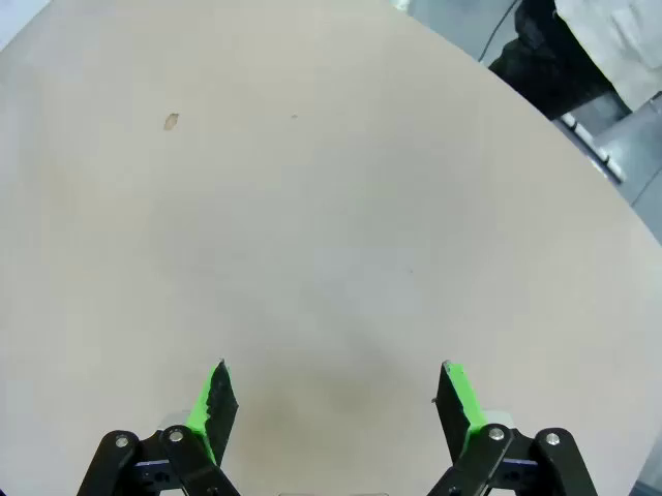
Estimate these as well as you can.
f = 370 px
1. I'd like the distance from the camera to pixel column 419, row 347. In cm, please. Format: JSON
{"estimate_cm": 25.6}
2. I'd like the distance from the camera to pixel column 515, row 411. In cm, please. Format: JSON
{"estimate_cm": 25.8}
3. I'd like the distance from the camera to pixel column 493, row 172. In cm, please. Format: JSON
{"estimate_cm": 29.1}
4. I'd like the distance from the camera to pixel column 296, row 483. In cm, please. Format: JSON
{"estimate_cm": 22.8}
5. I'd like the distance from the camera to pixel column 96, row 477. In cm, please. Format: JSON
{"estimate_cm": 6.8}
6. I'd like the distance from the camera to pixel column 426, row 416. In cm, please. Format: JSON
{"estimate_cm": 24.9}
